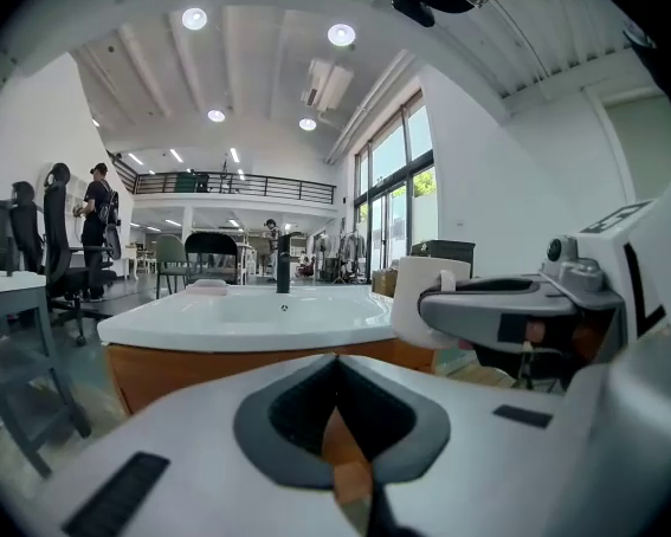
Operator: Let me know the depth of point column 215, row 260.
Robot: 2.04 m
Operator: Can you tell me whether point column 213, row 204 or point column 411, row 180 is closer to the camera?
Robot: point column 411, row 180
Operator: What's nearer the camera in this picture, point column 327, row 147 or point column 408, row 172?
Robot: point column 408, row 172
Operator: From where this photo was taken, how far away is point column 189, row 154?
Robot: 4.32 m
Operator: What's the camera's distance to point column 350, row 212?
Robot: 5.54 m
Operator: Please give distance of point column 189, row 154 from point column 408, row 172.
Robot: 6.63 m
